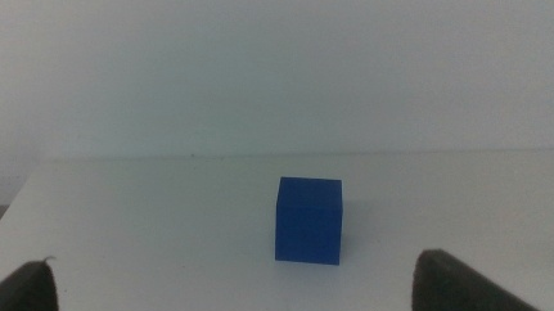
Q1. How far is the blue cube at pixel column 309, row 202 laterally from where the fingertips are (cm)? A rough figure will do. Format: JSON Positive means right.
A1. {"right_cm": 7}

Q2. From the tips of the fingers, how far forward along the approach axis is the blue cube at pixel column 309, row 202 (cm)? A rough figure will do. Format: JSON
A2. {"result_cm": 30}

